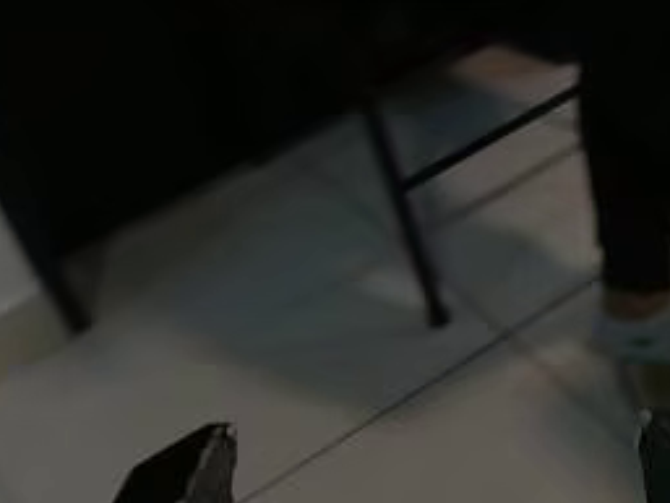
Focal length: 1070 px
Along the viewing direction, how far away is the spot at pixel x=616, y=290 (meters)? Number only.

1.044

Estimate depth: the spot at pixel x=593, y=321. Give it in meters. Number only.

1.142

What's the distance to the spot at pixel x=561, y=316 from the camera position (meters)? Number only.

1.152

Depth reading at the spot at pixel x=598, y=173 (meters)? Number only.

0.976

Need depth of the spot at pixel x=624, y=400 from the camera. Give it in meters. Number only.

1.059

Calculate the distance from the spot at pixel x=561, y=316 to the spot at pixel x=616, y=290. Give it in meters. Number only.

0.117

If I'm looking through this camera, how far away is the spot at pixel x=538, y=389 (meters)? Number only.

1.088

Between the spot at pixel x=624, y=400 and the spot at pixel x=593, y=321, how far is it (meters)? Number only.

0.111

